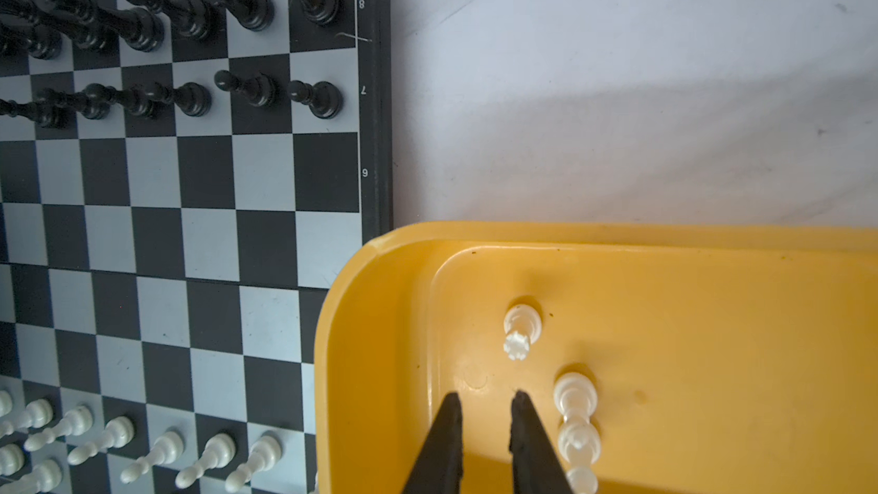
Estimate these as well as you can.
To get farther from the white pawn seen at (219, 449), which way should the gripper slide sideways in the camera's view, right or left? -> Right.
Trimming the image from the top edge downward, which of the black pawn seen at (257, 88) or the white pawn seen at (219, 449) stays visible longer? -> The white pawn.
